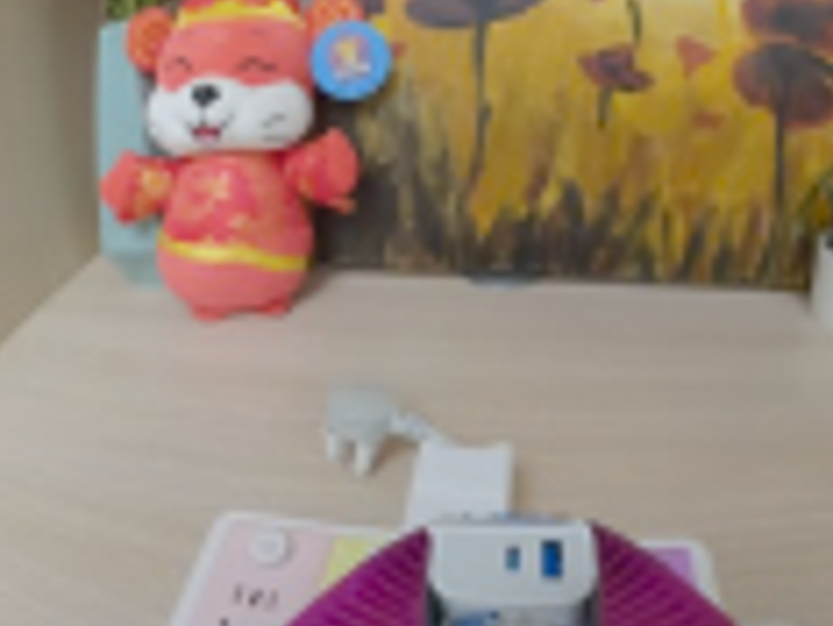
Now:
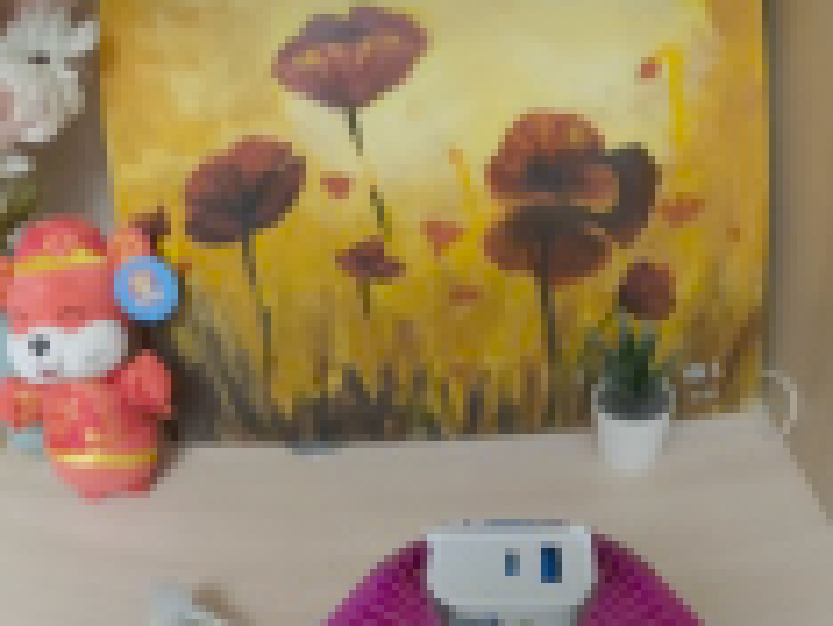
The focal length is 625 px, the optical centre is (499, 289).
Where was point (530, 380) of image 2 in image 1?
[752, 224]
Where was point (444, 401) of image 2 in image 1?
[665, 235]
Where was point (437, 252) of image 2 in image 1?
[686, 72]
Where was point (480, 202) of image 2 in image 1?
[733, 31]
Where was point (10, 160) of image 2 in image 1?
out of view
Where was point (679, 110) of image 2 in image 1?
out of view
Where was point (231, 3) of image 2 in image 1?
out of view
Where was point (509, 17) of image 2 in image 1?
out of view
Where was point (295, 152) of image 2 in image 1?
out of view
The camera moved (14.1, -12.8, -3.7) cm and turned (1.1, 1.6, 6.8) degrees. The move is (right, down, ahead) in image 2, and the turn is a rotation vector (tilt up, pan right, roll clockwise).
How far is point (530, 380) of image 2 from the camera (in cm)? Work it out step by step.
In image 1: (752, 224)
Lens distortion: too large to triangulate
Estimated depth ≈ 46.6 cm
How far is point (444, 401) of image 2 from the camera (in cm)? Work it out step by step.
In image 1: (665, 235)
Lens distortion: small
Without the rotation = (665, 235) rotated by (-1.1, -1.6, -6.8) degrees = (639, 229)
Parallax in x = 639 - 444 = 195 px
Pixels from centre = 639 - 499 = 140 px
Depth = (focal length * move right - pixels from centre * move ahead) / parallax = (625 * 14.1 - 140 * (-3.7)) / 195 = (8812.5 - (-518)) / 195 = 9330.5 / 195 = 47.8 cm
